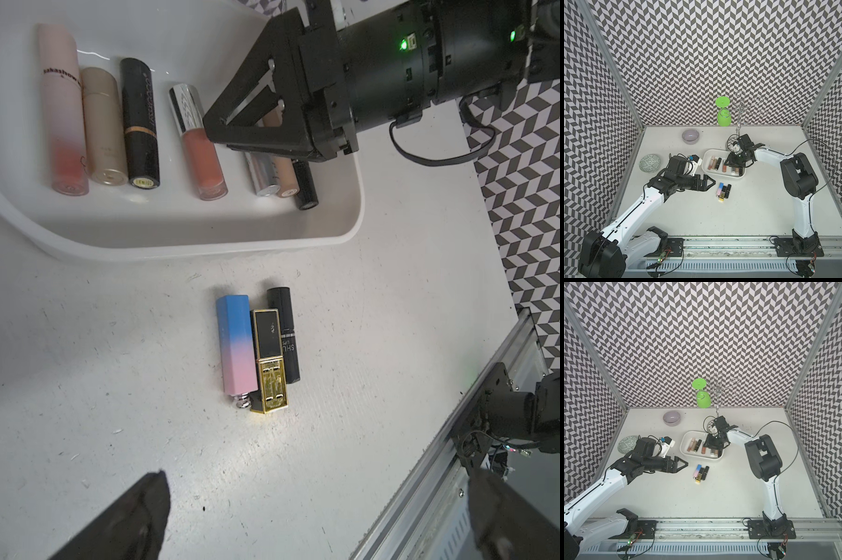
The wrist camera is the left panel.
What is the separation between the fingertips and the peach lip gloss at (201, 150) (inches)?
9.3

